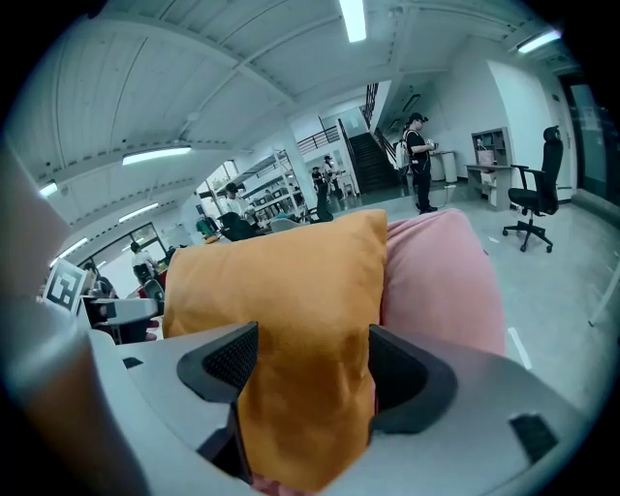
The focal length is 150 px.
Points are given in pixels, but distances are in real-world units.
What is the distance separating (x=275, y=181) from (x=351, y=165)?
267.9 cm

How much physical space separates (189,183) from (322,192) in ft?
13.605

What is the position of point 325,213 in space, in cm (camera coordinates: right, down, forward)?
(20.6, -55.8, 211.9)

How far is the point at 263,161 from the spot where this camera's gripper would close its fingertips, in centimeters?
313.3

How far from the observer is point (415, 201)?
8.101 feet

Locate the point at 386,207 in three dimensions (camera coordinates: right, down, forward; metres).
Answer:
(1.538, -0.894, 2.750)

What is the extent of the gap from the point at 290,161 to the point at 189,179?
3.216 meters

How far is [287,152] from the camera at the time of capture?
266.3 cm

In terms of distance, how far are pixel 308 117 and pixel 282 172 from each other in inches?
269.09

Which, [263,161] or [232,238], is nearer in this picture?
[232,238]

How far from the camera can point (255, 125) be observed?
2.519 m

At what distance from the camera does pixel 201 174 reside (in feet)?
11.140

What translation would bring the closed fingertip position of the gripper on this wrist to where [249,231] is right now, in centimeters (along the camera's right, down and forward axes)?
(-69.7, -28.5, 148.7)

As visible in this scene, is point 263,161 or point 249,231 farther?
point 263,161

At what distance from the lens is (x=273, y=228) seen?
5.290 feet

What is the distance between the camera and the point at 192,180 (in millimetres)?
3422

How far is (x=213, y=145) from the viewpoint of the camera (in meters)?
2.412

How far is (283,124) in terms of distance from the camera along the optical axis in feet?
7.874

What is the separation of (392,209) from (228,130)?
380.6cm

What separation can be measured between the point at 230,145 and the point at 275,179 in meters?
1.702

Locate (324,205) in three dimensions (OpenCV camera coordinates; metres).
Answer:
(0.195, -0.682, 2.134)

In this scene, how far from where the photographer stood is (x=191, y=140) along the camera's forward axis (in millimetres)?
1936
